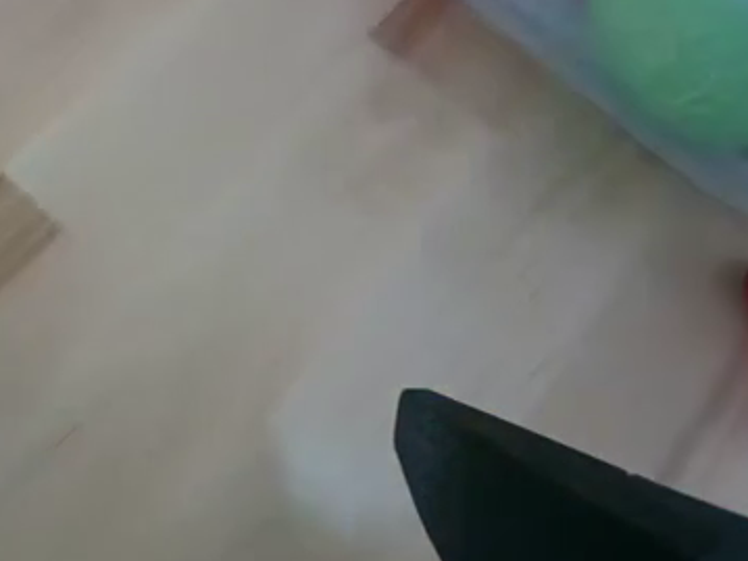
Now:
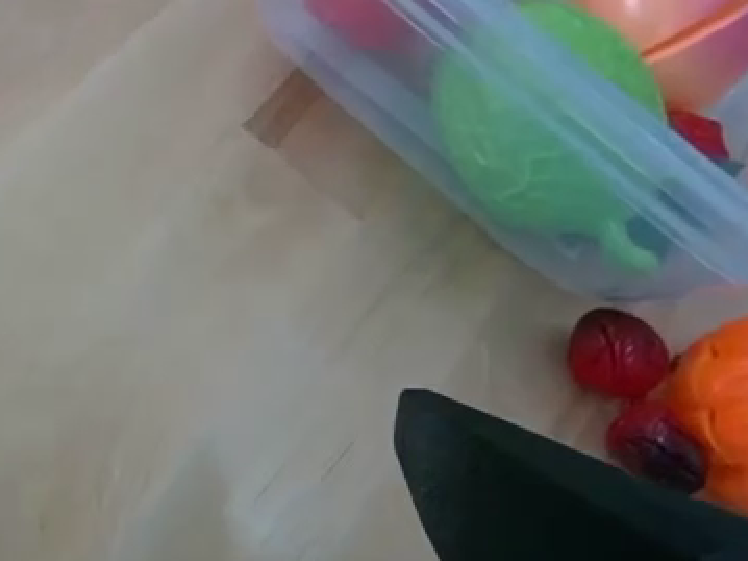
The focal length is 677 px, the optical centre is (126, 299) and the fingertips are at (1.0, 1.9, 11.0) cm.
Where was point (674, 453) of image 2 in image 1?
out of view
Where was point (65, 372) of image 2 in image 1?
[176, 295]
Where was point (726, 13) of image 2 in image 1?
out of view
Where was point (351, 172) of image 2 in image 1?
[492, 79]
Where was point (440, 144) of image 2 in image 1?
[600, 50]
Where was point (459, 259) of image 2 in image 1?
[617, 177]
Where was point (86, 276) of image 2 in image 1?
[199, 195]
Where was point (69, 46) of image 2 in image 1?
out of view
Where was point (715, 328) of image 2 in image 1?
out of view
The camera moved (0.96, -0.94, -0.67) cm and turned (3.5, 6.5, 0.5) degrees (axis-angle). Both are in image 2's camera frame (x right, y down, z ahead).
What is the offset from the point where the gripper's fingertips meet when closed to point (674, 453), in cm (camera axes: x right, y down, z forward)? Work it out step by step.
Match in image 1: out of view, so can't triangulate
Estimated depth ≈ 16.7 cm
Right of the camera ≈ 13.7 cm
Down from the camera ≈ 3.8 cm
Offset = (right, down, depth) − fingertips = (13.7, 3.8, 16.7) − (1.0, 1.9, 11.0) = (12.7, 1.9, 5.7) cm
Between the fingers? no
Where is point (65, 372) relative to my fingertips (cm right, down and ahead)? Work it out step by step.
Match in image 1: (176, 295)
Lens distortion: small
Without the rotation = (176, 295) rotated by (-3.5, -6.5, -0.5) degrees = (99, 336)
Disparity in y = 336 − 372 = -36 px
Pixels from centre = 336 − 299 = 37 px
Depth = (focal length × move down − pixels from centre × move ahead) / disparity = (677 × (-0.94) − 37 × (-0.67)) / (-36) = (-636.38 − (-24.79)) / (-36) = -611.59 / (-36) = 17.0 cm
Right of the camera = (x − centre x) × depth / focal length = (65 − 126) × 17.0 / 677 = -1.5 cm
Down from the camera = (y − centre y) × depth / focal length = (372 − 299) × 17.0 / 677 = 1.8 cm
Offset = (right, down, depth) − fingertips = (-1.5, 1.8, 17.0) − (1.0, 1.9, 11.0) = (-2.5, -0.1, 6.0) cm
Between the fingers? no
